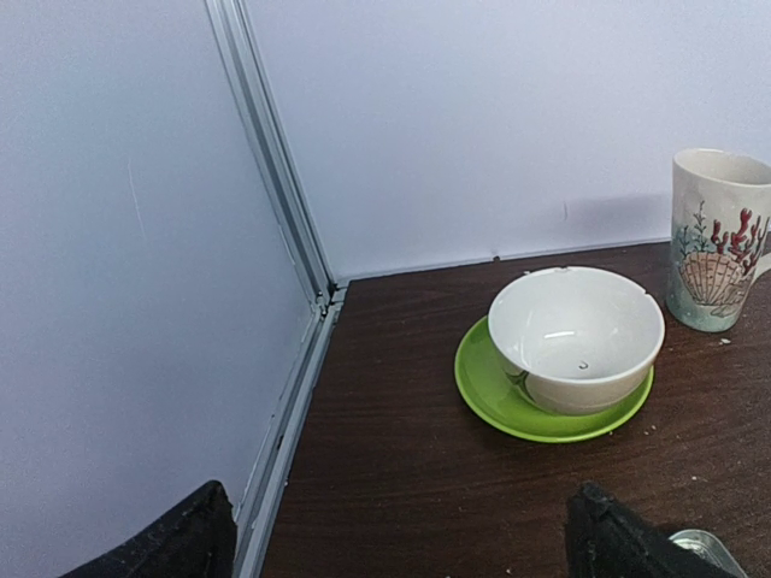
Input: Considering only straight-line distance, is the white bowl at (x=576, y=331) within 500mm of the gripper's fingertips? True or false?
Output: True.
Input: What sideways direction in this view does the green saucer at (x=488, y=391) need to be moved for it to be in line with the gripper?
Output: Left.
Input: Are the gripper's fingertips right or left of the patterned mug from this viewpoint?
Output: Left.
